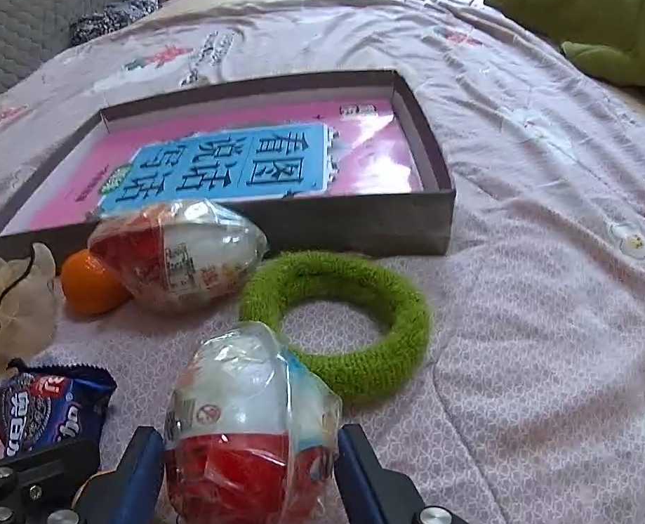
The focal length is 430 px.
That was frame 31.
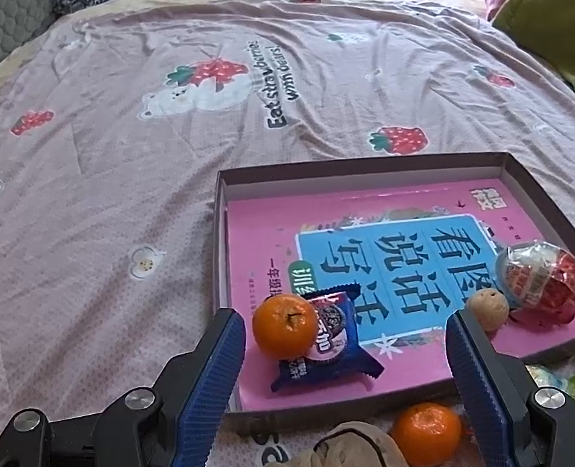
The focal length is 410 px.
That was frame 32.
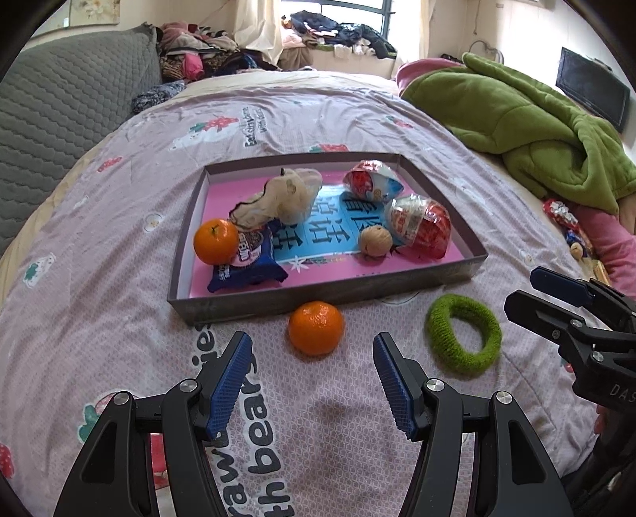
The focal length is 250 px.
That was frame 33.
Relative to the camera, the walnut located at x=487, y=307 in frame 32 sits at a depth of 258 mm.
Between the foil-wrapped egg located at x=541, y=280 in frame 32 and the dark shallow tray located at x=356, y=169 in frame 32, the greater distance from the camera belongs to the dark shallow tray.
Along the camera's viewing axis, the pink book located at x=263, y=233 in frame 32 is 354 mm out.
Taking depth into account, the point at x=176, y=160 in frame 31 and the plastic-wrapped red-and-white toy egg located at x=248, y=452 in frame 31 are 284 mm apart.
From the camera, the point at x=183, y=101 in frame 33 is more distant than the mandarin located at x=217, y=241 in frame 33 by 465 mm.
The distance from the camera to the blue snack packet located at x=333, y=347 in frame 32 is 246 mm.
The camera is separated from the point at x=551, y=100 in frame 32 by 538 mm.
